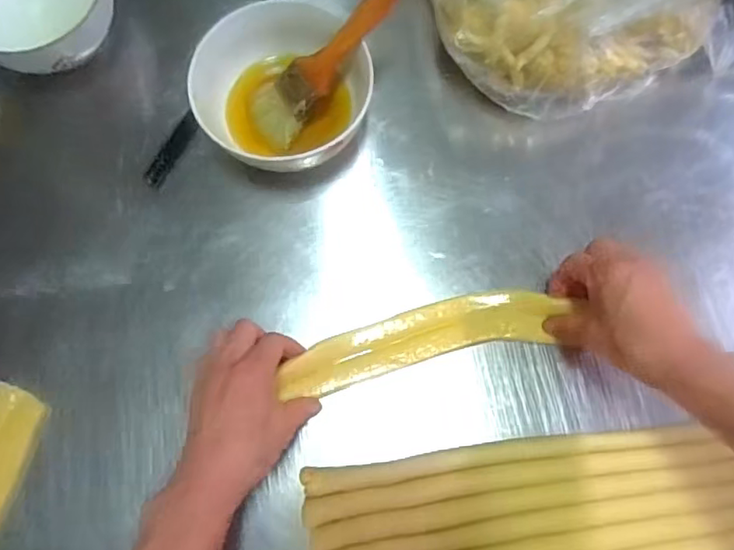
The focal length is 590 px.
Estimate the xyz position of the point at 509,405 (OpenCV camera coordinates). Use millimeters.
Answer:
(118, 107, 493)

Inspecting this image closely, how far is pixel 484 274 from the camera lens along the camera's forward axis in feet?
1.70

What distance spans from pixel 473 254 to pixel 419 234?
5.1 cm

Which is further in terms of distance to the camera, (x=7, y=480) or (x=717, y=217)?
(x=717, y=217)

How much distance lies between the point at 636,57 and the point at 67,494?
23.42 inches

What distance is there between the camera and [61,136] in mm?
612

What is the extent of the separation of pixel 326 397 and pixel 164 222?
0.689ft

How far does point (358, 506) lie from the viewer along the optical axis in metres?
0.46

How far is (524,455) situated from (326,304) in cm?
20.4

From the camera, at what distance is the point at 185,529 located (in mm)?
348

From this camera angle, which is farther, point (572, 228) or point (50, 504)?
point (572, 228)

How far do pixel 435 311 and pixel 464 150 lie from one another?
0.17m

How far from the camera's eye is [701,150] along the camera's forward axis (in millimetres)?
547

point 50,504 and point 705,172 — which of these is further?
point 705,172

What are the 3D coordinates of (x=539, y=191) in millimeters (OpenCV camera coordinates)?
(160, -78, 549)

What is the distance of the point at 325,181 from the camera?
54.7 cm

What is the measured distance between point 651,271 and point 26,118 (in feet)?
1.96

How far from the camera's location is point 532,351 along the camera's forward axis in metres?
0.49

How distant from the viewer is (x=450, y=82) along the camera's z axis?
1.970ft

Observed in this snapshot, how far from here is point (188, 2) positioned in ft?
2.07

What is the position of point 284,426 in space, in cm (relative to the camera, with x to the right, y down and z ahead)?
(-5.9, 10.8, 42.7)
